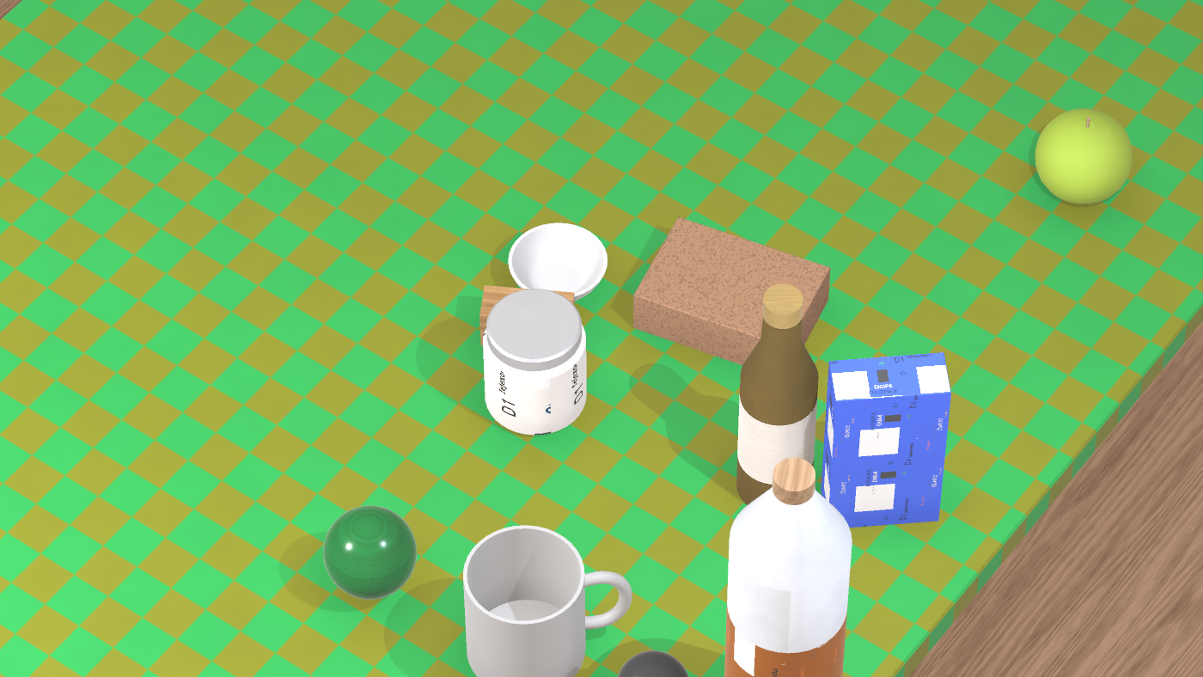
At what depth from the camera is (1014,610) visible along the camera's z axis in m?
4.116

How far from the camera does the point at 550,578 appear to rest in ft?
10.585

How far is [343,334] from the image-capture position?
3428mm

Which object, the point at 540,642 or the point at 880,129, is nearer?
the point at 540,642

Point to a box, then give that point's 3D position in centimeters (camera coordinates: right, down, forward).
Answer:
[721,290], at (9.7, -3.9, 340.0)

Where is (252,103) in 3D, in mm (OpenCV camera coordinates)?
(-298, -201, 3589)

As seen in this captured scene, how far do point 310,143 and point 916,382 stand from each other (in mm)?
645

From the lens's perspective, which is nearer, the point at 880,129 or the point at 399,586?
the point at 399,586

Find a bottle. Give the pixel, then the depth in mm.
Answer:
(788, 581), 2977 mm

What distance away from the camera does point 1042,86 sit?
3.598 meters

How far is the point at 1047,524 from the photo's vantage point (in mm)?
4182

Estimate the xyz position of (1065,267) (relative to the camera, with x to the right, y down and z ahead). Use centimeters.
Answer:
(38.4, -5.9, 347.1)

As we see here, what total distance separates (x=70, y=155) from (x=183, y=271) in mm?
165

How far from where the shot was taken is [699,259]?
11.223 ft

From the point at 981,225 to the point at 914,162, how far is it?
0.287 feet

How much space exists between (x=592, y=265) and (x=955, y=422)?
33.0 centimetres

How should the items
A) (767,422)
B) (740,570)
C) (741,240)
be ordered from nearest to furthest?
(740,570), (767,422), (741,240)

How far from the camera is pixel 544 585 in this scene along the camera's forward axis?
323.7 cm

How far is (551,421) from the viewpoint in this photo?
10.972ft
